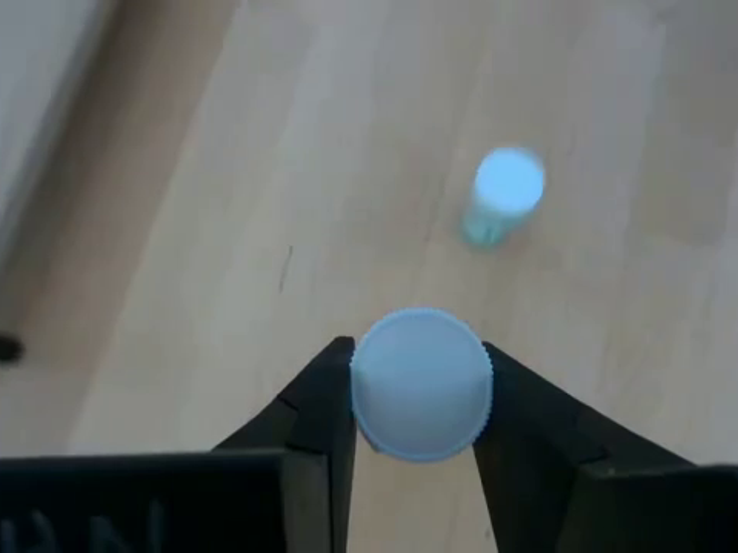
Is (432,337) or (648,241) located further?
(648,241)

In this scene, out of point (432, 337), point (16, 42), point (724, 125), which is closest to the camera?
point (432, 337)

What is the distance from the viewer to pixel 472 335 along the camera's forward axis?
0.294 feet

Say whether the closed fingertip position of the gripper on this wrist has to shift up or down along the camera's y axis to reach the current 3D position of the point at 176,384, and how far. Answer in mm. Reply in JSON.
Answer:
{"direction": "down", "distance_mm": 32}

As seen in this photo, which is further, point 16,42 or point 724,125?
point 724,125

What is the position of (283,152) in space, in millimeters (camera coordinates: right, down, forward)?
(-45, -65, 263)

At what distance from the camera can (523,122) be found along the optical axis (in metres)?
0.261

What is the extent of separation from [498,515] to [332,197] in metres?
0.197

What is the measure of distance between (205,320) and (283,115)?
4.53 inches

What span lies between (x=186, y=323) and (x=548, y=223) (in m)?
0.187

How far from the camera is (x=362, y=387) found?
0.260 feet

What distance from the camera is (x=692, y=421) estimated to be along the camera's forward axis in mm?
229

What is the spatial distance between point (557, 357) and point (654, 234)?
80 millimetres

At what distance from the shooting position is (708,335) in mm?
236

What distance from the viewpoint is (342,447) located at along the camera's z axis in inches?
2.42

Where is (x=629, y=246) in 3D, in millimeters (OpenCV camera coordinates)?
(130, -15, 246)

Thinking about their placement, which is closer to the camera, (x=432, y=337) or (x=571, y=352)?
(x=432, y=337)

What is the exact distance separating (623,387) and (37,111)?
29.8 cm

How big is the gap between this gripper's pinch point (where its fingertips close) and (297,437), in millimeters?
50

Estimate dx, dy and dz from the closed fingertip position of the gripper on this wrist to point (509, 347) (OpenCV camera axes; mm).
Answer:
(56, 14, 129)

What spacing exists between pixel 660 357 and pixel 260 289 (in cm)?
19.7

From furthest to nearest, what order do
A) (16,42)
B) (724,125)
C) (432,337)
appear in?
1. (724,125)
2. (16,42)
3. (432,337)

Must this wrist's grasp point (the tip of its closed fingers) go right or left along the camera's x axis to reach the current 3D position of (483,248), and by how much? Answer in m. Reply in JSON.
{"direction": "right", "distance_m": 0.046}

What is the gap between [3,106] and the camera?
0.224 metres

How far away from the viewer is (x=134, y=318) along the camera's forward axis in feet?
0.816

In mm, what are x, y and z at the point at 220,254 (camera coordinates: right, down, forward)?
(-75, -11, 253)

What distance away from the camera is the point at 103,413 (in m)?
0.240
